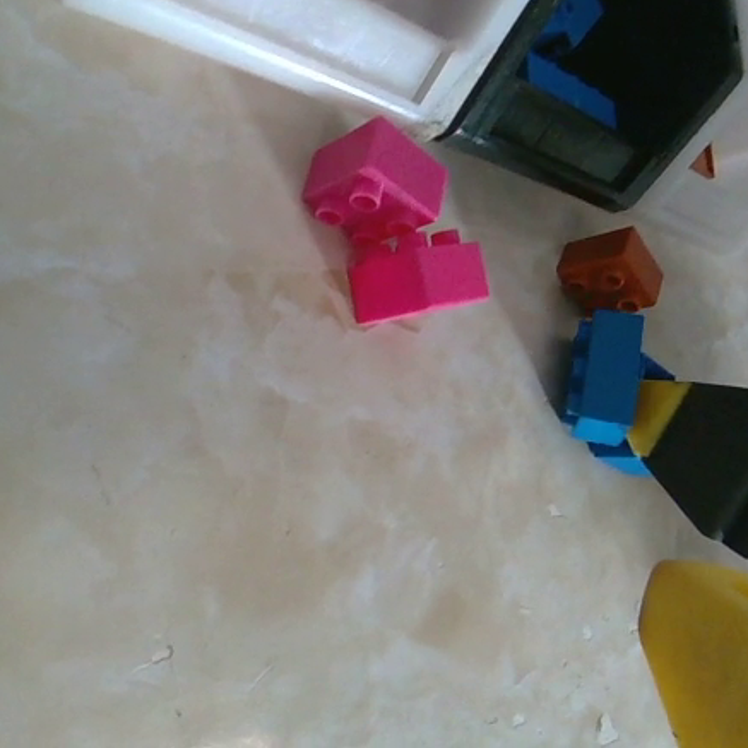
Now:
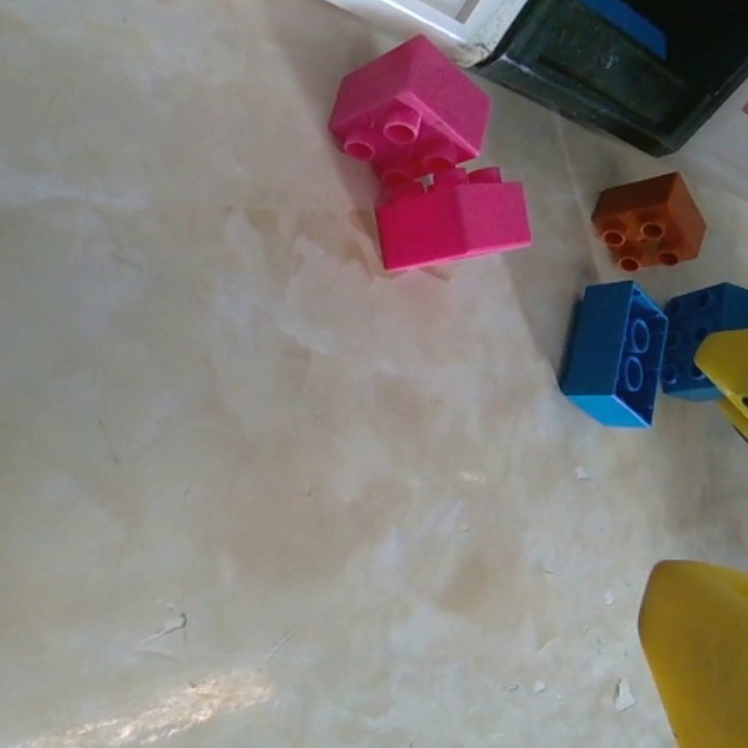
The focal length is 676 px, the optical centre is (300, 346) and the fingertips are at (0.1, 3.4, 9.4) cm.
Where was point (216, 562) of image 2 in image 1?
[201, 597]
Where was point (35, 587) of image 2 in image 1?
[32, 620]
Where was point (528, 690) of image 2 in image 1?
[507, 723]
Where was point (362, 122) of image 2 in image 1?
[331, 192]
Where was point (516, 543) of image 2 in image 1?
[491, 579]
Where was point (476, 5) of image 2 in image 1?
[430, 89]
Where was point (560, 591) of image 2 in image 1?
[537, 626]
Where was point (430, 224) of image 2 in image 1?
[394, 283]
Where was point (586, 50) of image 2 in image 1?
[534, 123]
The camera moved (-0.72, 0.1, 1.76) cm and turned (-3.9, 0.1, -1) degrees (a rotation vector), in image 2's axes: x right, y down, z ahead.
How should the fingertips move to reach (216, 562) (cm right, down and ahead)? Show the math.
Same point in image 1: (201, 597)
Lens distortion: small
With the camera's turn undone = (201, 597) rotated by (3.9, -0.1, 1) degrees = (198, 544)
Parallax in x = 198 − 216 = -18 px
Pixels from centre = 198 − 300 = -102 px
Depth = (focal length × move right − pixels from centre × move ahead) ÷ parallax = (676 × (-0.72) − (-102) × 1.76) ÷ (-18) = (-486.72 − (-179.52)) ÷ (-18) = -307.2 ÷ (-18) = 17.1 cm
Right of the camera = (x − centre x) × depth ÷ focal length = (216 − 300) × 17.1 ÷ 676 = -2.1 cm
Down from the camera = (y − centre y) × depth ÷ focal length = (562 − 346) × 17.1 ÷ 676 = 5.5 cm
Offset = (right, down, depth) − fingertips = (-2.1, 5.5, 17.1) − (0.1, 3.4, 9.4) = (-2.2, 2.1, 7.7) cm
Between the fingers? no
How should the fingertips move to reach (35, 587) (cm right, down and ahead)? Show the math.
Same point in image 1: (32, 620)
Lens distortion: small
With the camera's turn undone = (32, 620) rotated by (3.9, -0.1, 1) degrees = (33, 563)
Parallax in y = 563 − 587 = -24 px
Pixels from centre = 563 − 346 = 217 px
Depth = (focal length × move down − pixels from centre × move ahead) ÷ parallax = (676 × 0.1 − 217 × 1.76) ÷ (-24) = (67.6 − 381.92) ÷ (-24) = -314.32 ÷ (-24) = 13.1 cm
Right of the camera = (x − centre x) × depth ÷ focal length = (35 − 300) × 13.1 ÷ 676 = -5.1 cm
Down from the camera = (y − centre y) × depth ÷ focal length = (587 − 346) × 13.1 ÷ 676 = 4.7 cm
Offset = (right, down, depth) − fingertips = (-5.1, 4.7, 13.1) − (0.1, 3.4, 9.4) = (-5.2, 1.3, 3.7) cm
Between the fingers? no
